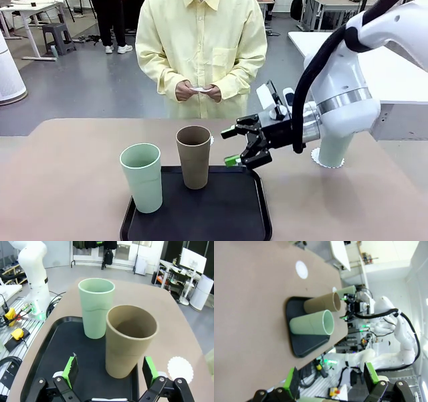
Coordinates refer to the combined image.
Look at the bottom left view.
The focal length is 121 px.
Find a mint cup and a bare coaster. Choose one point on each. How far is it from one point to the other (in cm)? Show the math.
Mint cup: pixel (96, 308), depth ≈ 27.0 cm
Bare coaster: pixel (180, 369), depth ≈ 29.8 cm
Gap in the image plane ≈ 29.5 cm
Depth gap = 29.8 − 27.0 = 2.8 cm
Distance = √(gap in the image plane² + depth gap²) = √(29.5² + 2.8²) = 29.6 cm
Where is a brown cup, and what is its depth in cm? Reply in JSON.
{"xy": [130, 340], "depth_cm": 15.9}
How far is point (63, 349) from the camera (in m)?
0.32
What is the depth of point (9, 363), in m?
0.38
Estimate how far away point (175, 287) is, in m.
2.51
